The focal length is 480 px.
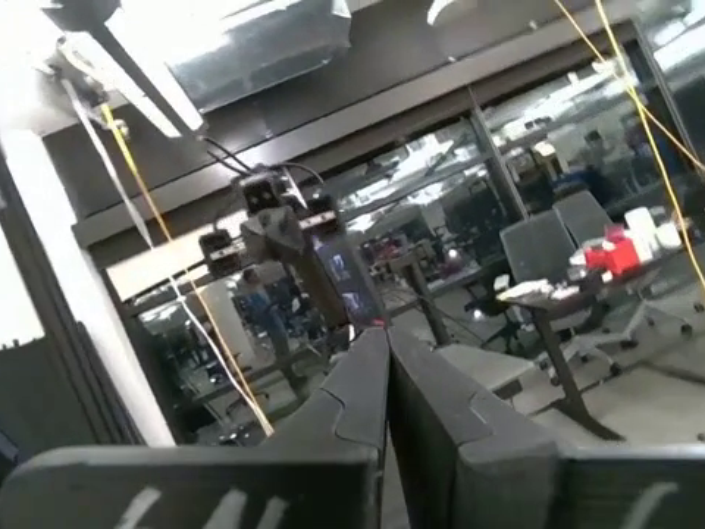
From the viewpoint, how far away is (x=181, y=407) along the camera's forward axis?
3.71 metres

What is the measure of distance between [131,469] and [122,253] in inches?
163.91

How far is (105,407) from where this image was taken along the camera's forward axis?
0.70 meters

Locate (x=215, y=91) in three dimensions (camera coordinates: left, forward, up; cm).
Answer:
(95.7, 329.6, 120.2)

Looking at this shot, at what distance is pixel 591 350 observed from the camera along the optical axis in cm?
344.8

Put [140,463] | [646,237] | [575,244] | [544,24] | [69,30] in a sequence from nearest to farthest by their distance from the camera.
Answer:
[140,463]
[69,30]
[646,237]
[575,244]
[544,24]

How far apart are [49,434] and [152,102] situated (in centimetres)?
216.9

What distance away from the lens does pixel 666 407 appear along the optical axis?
2552 millimetres

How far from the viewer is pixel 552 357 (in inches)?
108.86

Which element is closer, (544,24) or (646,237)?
(646,237)

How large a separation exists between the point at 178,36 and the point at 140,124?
1.36 metres

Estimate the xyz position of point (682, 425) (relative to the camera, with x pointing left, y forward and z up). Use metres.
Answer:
(-1.625, 2.347, -0.794)

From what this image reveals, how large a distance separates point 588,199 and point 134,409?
375.9 cm

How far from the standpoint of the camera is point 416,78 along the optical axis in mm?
3843

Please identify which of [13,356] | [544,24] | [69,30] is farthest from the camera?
[544,24]

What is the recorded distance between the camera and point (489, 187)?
4.08 meters

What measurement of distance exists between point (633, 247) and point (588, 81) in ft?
7.38

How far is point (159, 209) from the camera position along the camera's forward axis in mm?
3695

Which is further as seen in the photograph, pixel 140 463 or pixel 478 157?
pixel 478 157

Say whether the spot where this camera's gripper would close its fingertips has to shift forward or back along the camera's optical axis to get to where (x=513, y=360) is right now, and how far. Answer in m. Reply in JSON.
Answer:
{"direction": "forward", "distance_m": 1.103}

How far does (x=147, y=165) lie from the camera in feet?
12.04

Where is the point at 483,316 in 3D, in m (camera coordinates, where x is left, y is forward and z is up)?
(-1.139, 4.149, -0.453)

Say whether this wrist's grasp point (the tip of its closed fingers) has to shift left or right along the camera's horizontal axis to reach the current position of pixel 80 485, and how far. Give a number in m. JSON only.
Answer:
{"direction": "left", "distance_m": 0.029}

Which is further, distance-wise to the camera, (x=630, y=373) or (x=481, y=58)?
(x=481, y=58)

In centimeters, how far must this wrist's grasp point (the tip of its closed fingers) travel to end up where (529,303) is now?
265.0

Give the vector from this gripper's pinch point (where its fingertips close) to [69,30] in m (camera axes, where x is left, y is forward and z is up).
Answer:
(0.880, 1.331, 0.739)

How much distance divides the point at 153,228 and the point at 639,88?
4198 mm
